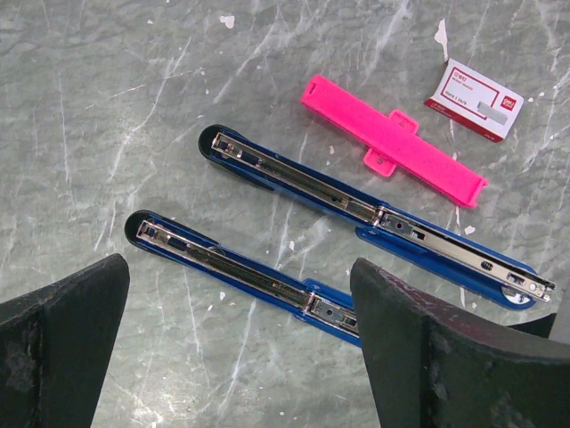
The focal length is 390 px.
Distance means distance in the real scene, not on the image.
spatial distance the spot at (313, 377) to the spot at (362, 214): 132mm.
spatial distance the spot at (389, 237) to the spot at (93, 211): 228mm.
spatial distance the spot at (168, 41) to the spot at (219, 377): 270mm.
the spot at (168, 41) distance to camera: 305mm.
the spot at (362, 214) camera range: 289mm.
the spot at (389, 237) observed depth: 290mm.
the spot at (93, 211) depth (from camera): 290mm.
